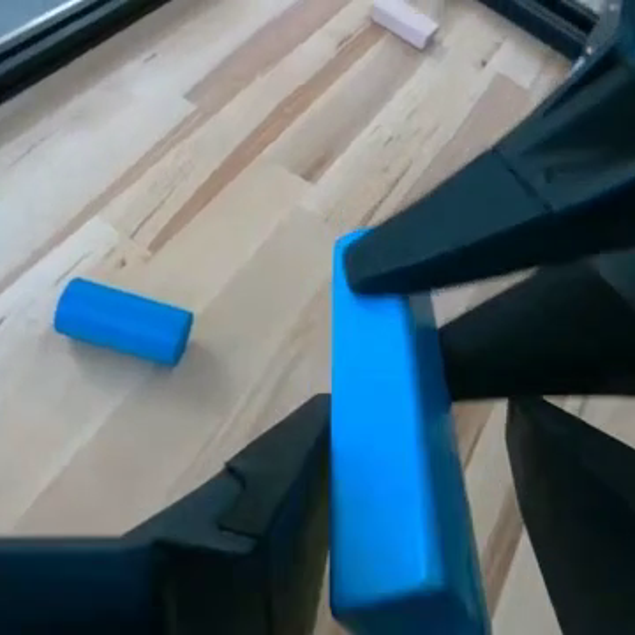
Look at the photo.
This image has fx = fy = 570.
If you packed items into a bag while scanning the picture left to right, would the long blue block at pixel (406, 591) go in after the blue cylinder at pixel (104, 316)?
A: no
B: yes
B
If this photo is mirrored horizontally, which side of the blue cylinder at pixel (104, 316) will the long blue block at pixel (406, 591) be on, left or right?
A: right
B: left
B
With fake shallow focus locked on the nearest part of the scene, which of the blue cylinder at pixel (104, 316) or the long blue block at pixel (406, 591) would look softer?
A: the blue cylinder
B: the long blue block
A
Rotate this image 180 degrees: would the long blue block at pixel (406, 591) then appear lower than the blue cylinder at pixel (104, 316)?
A: no
B: yes
A
